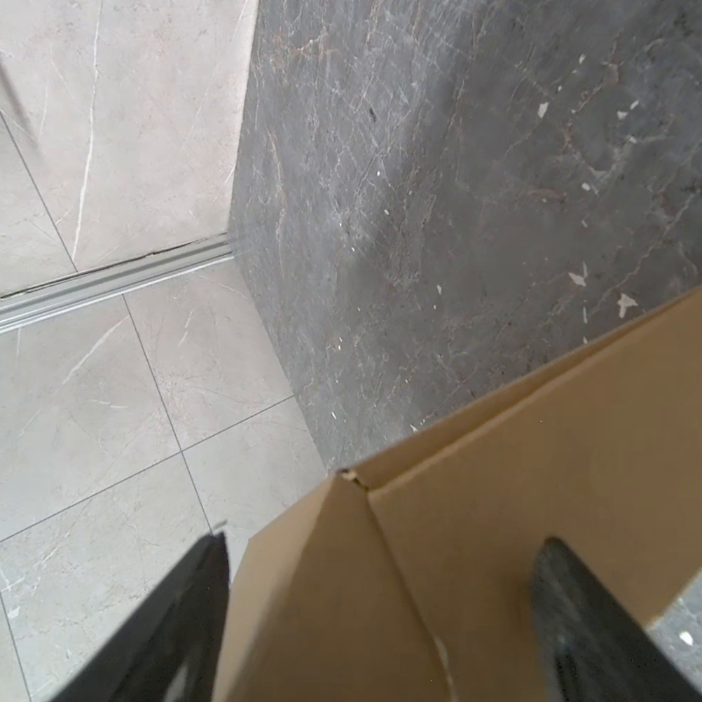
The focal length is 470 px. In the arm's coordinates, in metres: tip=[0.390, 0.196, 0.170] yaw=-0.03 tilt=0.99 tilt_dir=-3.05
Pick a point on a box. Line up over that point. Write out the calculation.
Box: at (574, 473)
Going straight down, the gripper lands at: (387, 558)
Error right in the picture ≈ 0.007 m
Error up in the picture ≈ -0.003 m
Picture right, in the arm's axes = (cos(yaw), sin(yaw)) = (cos(-0.03), sin(-0.03)) = (1.000, -0.030)
Picture up, in the arm's axes = (-sin(yaw), cos(yaw)) = (0.030, 1.000)
Move = error right × picture right + error up × picture up = 0.007 × (1.000, -0.030) + (-0.003) × (0.030, 1.000) = (0.007, -0.003) m
Target = tip + move = (0.390, 0.196) + (0.007, -0.003) = (0.397, 0.193) m
Distance to move = √(0.007² + (-0.003)²) = 0.008 m
Lined up already (within 0.02 m)? 0.008 < 0.02, so yes
